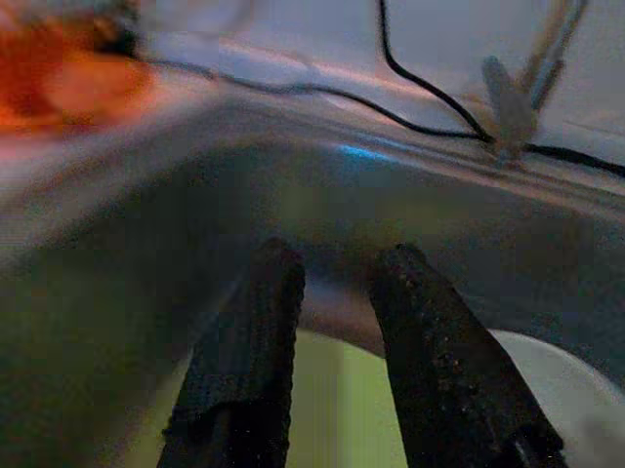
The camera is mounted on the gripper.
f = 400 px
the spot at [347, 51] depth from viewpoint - 36.9 cm
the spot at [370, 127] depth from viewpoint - 35.9 cm
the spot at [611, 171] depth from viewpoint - 34.7 cm
